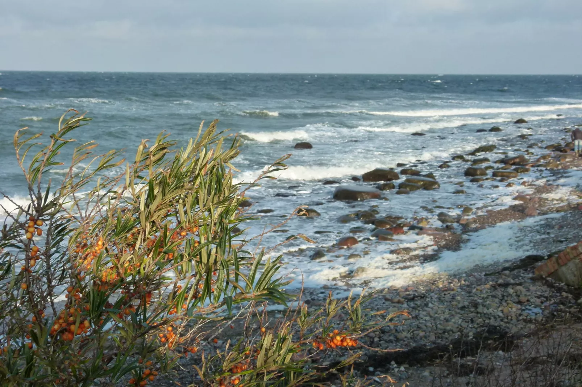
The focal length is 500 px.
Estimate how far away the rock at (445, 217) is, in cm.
1057.8
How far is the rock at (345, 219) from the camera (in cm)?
1099.2
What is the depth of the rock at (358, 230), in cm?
1015.6
